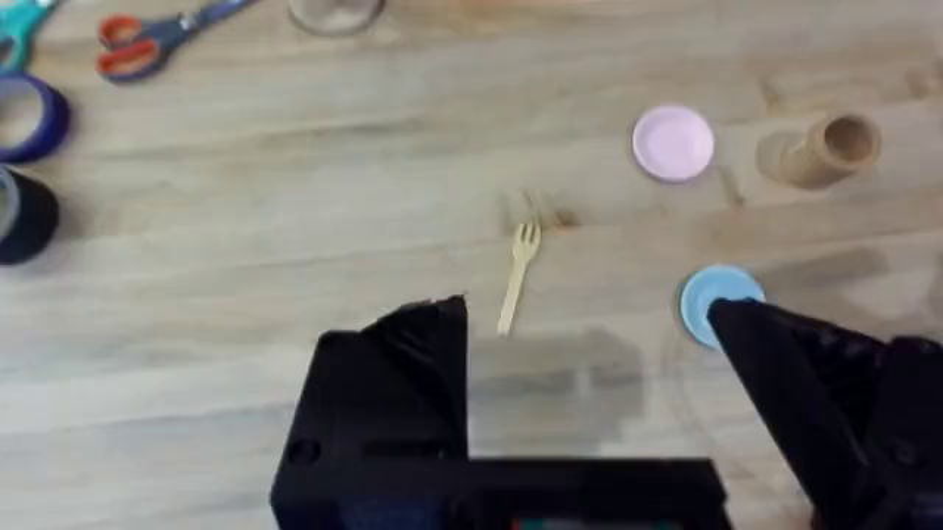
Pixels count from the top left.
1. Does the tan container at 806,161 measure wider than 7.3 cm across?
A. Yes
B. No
B. No
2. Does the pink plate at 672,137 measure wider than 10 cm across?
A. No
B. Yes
A. No
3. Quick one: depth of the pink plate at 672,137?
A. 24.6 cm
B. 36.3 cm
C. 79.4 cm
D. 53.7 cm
D. 53.7 cm
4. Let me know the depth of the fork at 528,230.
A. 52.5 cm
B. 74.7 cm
A. 52.5 cm
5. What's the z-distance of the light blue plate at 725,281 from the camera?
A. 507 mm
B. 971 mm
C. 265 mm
A. 507 mm
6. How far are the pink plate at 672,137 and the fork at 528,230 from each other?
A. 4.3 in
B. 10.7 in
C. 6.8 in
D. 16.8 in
C. 6.8 in
